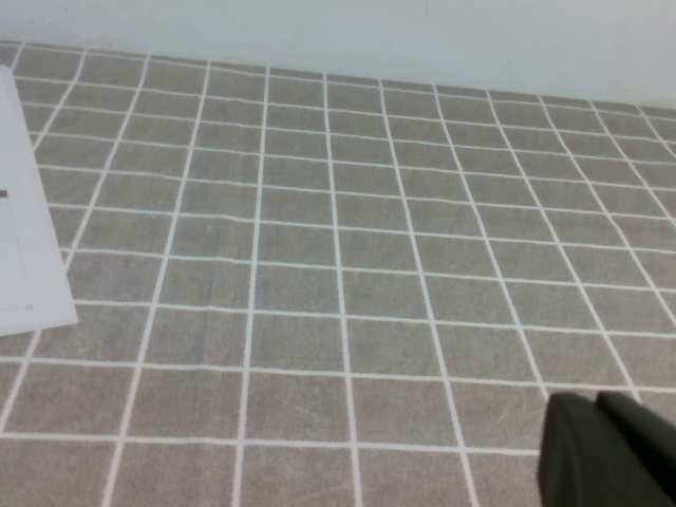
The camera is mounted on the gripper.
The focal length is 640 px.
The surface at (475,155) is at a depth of 49.3 cm.
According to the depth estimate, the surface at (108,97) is 47.4 cm from the camera.
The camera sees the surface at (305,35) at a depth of 53.9 cm.
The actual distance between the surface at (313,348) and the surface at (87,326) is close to 10.9 cm.
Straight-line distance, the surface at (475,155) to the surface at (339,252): 17.3 cm.
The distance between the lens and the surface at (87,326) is 30.9 cm.
